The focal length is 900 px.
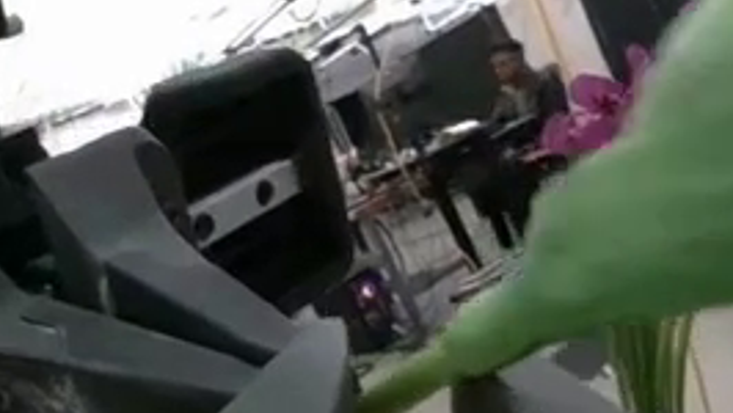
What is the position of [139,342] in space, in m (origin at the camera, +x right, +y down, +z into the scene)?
(-0.033, 0.020, 0.128)

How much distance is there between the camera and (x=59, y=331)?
132mm

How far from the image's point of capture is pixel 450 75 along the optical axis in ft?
14.994

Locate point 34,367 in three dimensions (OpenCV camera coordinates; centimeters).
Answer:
(-4.9, 2.4, 12.8)

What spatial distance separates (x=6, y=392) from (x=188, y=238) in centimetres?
5.0

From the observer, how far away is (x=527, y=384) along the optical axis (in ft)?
0.295

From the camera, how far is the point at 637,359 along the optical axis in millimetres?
382

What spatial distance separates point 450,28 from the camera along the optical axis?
4.559 meters

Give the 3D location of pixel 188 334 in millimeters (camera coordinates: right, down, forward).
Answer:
(-27, 20, 135)

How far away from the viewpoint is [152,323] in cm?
14.1

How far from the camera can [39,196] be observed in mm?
159

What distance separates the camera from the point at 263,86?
20.9 cm

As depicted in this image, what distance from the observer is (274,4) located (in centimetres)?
447.5
